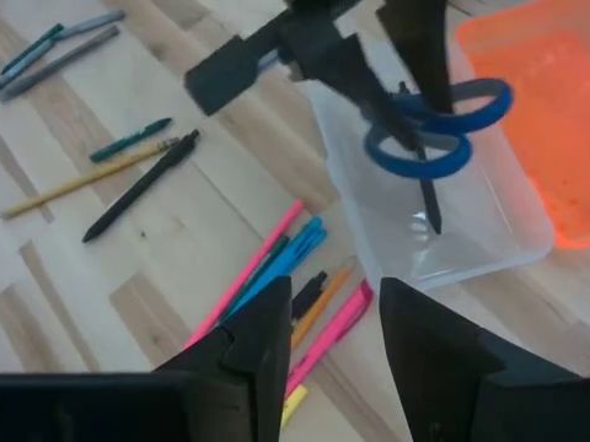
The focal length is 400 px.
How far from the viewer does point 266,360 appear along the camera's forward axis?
6.5 cm

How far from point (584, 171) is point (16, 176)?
52.0 centimetres

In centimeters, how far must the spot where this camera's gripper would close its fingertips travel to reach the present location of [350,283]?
21.3

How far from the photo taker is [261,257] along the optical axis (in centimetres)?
33.0

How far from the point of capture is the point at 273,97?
39.0cm

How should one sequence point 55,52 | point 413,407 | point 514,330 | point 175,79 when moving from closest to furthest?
point 413,407
point 514,330
point 175,79
point 55,52

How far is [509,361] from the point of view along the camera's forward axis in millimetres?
61

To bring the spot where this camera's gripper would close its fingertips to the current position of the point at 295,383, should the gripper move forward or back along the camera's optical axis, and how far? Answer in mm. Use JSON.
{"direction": "forward", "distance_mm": 183}

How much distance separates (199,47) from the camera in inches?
16.76

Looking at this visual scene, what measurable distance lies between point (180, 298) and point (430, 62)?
0.255 metres

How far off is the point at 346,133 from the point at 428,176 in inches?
6.96

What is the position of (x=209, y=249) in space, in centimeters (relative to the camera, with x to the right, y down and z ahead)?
(-7.3, 2.5, 34.4)

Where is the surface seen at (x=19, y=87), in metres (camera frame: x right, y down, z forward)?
(-0.303, -0.146, 0.438)

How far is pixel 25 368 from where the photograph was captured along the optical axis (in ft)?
1.083

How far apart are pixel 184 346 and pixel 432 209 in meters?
0.227

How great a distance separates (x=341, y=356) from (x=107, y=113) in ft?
1.086

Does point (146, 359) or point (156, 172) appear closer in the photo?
point (146, 359)

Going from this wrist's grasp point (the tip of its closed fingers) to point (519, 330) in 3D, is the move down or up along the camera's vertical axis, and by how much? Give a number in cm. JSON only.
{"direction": "down", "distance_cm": 6.1}

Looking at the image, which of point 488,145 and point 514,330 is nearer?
point 514,330

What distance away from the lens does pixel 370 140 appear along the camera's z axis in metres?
0.227

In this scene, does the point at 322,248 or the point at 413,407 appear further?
the point at 322,248

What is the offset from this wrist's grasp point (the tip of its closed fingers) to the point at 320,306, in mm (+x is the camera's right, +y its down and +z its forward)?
(8, 47, 203)

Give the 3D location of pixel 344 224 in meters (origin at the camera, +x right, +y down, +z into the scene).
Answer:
(0.042, 0.003, 0.335)

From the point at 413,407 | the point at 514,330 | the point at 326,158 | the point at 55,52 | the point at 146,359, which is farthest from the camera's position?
the point at 55,52

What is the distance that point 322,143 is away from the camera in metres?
0.365

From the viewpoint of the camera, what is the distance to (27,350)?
335 millimetres

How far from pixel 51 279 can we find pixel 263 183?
208 mm
